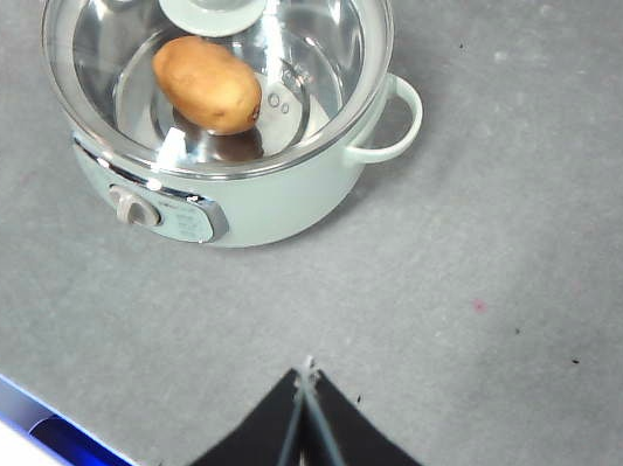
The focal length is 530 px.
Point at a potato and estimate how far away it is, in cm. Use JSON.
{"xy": [213, 88], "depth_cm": 38.4}
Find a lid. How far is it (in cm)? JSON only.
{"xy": [317, 55], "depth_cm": 45.0}
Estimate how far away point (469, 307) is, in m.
0.454
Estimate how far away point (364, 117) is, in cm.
35.7
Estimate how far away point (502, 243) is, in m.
0.474
